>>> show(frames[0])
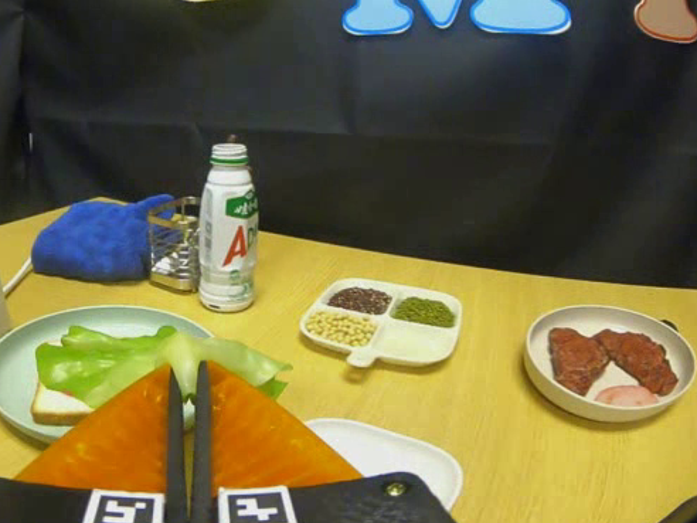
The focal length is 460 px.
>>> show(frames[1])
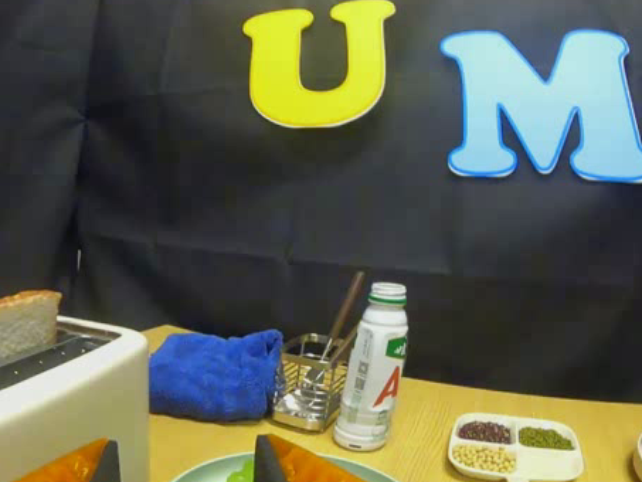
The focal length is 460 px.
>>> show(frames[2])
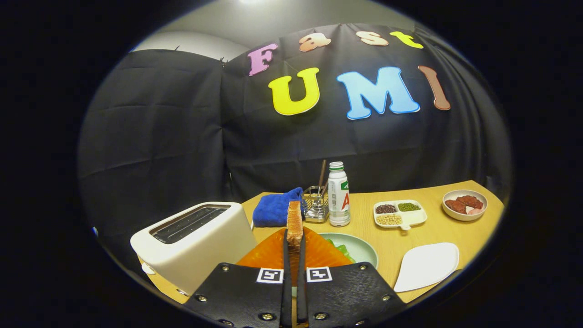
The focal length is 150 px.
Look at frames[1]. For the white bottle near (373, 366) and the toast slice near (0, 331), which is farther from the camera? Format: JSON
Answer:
{"value": "white bottle"}
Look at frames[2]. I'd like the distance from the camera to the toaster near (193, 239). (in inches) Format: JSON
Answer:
{"value_in": 4.6}
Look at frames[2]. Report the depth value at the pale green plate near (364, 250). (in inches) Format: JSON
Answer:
{"value_in": 9.0}
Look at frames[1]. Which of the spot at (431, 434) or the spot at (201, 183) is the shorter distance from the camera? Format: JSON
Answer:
{"value": "spot at (431, 434)"}
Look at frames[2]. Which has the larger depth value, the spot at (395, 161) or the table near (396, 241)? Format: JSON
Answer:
{"value": "spot at (395, 161)"}
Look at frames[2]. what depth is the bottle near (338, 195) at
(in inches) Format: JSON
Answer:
{"value_in": 14.6}
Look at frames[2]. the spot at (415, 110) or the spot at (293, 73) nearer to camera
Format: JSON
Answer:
{"value": "spot at (415, 110)"}
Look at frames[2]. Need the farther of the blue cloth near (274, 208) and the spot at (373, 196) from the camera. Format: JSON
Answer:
{"value": "spot at (373, 196)"}
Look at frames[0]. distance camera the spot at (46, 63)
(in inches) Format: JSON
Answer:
{"value_in": 33.5}
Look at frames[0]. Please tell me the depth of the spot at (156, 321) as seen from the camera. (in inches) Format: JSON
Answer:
{"value_in": 16.5}
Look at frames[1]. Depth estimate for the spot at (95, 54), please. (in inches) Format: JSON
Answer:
{"value_in": 41.2}
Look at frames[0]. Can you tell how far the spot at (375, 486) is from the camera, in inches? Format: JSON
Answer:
{"value_in": 3.2}
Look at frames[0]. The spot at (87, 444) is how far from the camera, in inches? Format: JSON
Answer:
{"value_in": 3.6}
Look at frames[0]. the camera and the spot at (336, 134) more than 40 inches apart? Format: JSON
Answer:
{"value": false}
